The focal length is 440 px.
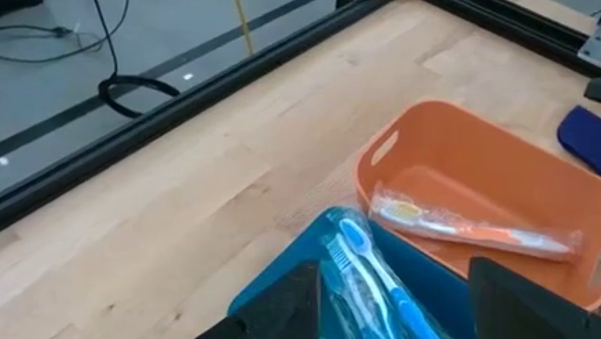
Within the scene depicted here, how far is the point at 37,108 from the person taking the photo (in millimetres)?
1715

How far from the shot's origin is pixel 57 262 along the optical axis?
357 mm

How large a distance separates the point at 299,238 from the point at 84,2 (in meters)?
2.313

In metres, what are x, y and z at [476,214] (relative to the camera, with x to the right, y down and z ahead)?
(0.168, 0.042, 0.401)

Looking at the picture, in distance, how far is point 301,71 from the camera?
21.78 inches

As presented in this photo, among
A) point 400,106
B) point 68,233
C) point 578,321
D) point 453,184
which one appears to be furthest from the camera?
point 400,106

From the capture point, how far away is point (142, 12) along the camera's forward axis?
222.9 centimetres

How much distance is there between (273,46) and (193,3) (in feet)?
6.388

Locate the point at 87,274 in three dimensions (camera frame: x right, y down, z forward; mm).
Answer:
(-161, 81, 351)

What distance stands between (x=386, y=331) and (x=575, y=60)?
1.709 ft

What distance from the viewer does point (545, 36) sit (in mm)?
616

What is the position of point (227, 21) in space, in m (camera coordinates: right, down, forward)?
(-0.340, -0.709, 2.217)

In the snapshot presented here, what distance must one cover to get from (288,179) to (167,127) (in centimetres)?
13.7

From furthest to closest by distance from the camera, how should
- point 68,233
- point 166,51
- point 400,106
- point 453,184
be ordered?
point 166,51 > point 400,106 > point 453,184 > point 68,233

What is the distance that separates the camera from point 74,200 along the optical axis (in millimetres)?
399

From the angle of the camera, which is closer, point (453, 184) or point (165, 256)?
point (165, 256)

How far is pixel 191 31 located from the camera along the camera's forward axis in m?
2.136

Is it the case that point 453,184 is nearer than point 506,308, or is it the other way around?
point 506,308

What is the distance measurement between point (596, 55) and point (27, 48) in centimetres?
207.3

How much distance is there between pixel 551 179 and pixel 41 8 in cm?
237.3

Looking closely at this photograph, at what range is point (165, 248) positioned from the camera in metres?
0.372

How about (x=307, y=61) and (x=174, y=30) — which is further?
(x=174, y=30)

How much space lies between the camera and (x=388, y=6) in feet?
2.214
